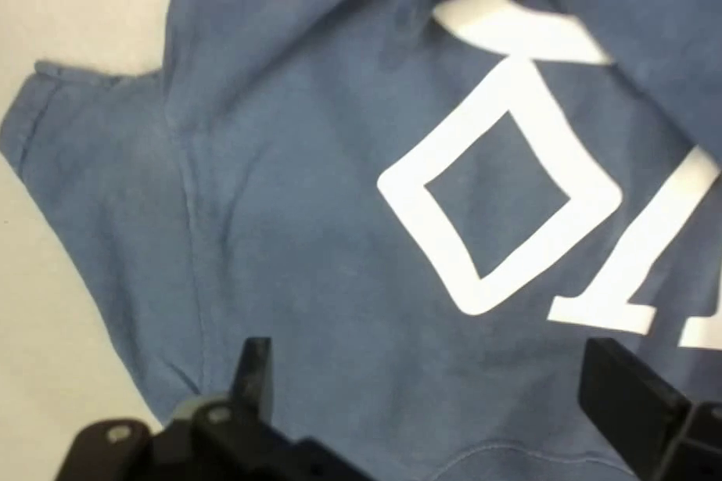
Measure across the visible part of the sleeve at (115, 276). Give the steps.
Real size ≈ 17.5 cm
Endpoints: (69, 68), (142, 394)
Apparent size = √((142 − 69)² + (394 − 68)²) = 334 px
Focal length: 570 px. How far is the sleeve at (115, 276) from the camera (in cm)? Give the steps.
Depth = focal length × real size / apparent size = 570 × 17.5 / 334 = 29.9 cm
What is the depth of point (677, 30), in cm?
18.6
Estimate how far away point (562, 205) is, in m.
0.224
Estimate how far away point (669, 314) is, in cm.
22.6
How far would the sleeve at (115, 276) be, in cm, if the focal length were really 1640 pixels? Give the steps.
Depth = focal length × real size / apparent size = 1640 × 17.5 / 334 = 85.9 cm
